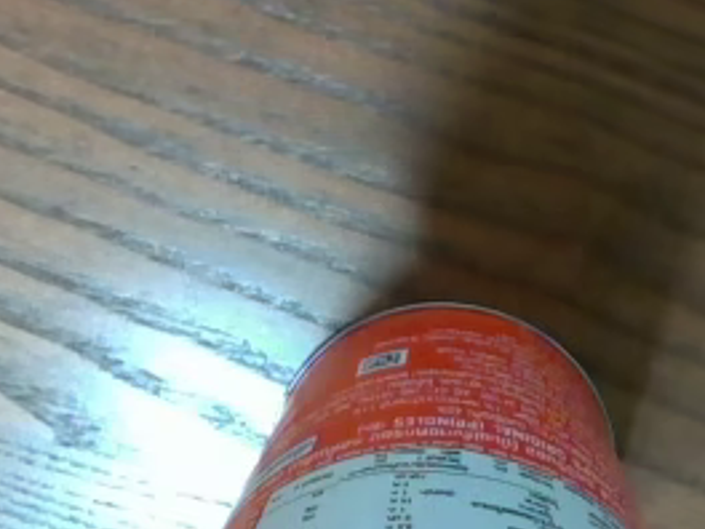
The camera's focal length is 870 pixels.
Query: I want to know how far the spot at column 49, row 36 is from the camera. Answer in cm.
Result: Approximately 16.6 centimeters
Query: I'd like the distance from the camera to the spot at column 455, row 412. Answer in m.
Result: Approximately 0.112 meters
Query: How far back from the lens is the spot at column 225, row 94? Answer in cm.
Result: Approximately 16.4 centimeters
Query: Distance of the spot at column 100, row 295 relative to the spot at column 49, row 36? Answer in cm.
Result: Approximately 4.9 centimeters
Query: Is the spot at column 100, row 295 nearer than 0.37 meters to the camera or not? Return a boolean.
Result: True
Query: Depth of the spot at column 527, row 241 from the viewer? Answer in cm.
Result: Approximately 16.2 centimeters
